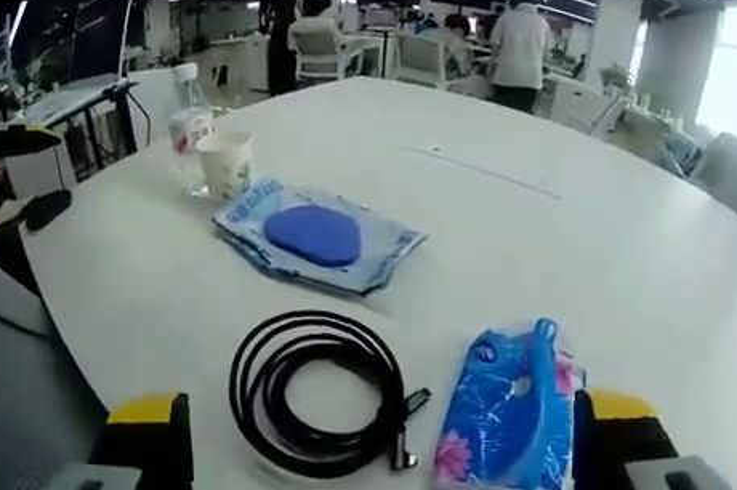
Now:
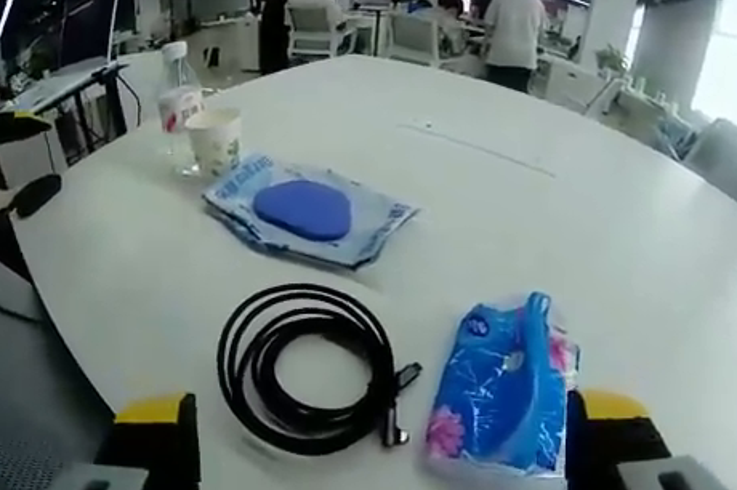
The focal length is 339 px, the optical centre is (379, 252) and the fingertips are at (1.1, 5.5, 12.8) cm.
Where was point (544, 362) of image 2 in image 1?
[550, 387]
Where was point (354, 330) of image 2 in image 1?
[364, 356]
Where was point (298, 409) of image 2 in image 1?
[309, 433]
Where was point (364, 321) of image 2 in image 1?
[374, 347]
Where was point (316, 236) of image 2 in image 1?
[326, 261]
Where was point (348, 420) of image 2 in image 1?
[357, 444]
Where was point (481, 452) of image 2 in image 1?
[488, 475]
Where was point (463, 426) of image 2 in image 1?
[470, 450]
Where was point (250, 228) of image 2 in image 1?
[261, 252]
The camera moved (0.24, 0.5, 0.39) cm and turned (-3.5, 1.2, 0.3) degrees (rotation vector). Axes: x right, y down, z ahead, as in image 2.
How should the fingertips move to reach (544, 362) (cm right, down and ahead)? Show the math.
Same point in image 1: (550, 387)
Lens distortion: too large to triangulate
Depth by eye ≈ 19.4 cm
Right of the camera ≈ 10.8 cm
Down from the camera ≈ 7.2 cm
From the fingertips = (right, down, depth) - fingertips = (10.8, 7.2, 19.4) - (1.1, 5.5, 12.8) = (9.7, 1.7, 6.6) cm
Between the fingers? no
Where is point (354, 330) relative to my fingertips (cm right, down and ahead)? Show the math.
Same point in image 1: (364, 356)
Lens distortion: small
Without the rotation = (364, 356) rotated by (3.5, -1.2, -0.3) degrees = (358, 334)
Parallax in x = 358 - 354 = 4 px, too small to triangulate
Depth by eye ≈ 23.5 cm
Right of the camera = (x - centre x) * depth / focal length = (354 - 379) * 23.5 / 339 = -1.7 cm
Down from the camera = (y - centre y) * depth / focal length = (330 - 252) * 23.5 / 339 = 5.4 cm
From the fingertips = (right, down, depth) - fingertips = (-1.7, 5.4, 23.5) - (1.1, 5.5, 12.8) = (-2.8, -0.1, 10.7) cm
Between the fingers? no
